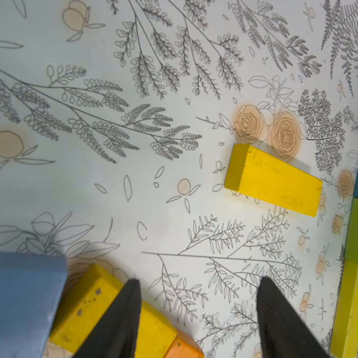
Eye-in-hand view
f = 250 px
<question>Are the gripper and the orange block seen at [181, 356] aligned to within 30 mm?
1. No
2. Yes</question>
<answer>1.</answer>
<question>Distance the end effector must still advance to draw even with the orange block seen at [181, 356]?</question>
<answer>0.013 m</answer>
